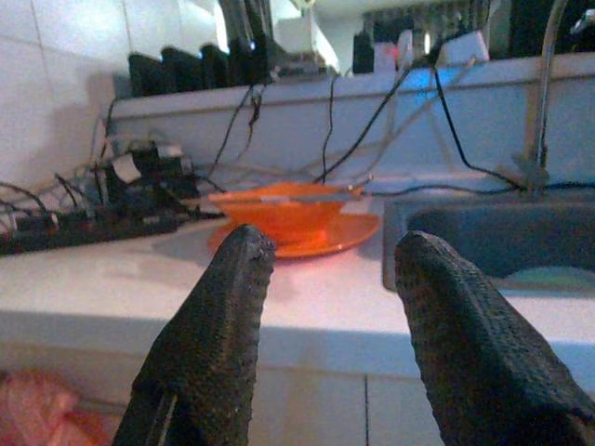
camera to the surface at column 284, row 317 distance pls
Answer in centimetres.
It's roughly 30.4 centimetres from the lens.
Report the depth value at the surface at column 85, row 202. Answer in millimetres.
Approximately 820 millimetres.
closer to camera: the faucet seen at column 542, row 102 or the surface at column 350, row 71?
The faucet seen at column 542, row 102 is in front.
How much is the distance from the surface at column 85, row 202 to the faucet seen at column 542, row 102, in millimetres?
Approximately 912 millimetres.
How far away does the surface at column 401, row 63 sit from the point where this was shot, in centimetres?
Its depth is about 71.3 centimetres.
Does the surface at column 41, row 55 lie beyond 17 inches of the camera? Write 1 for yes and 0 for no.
1
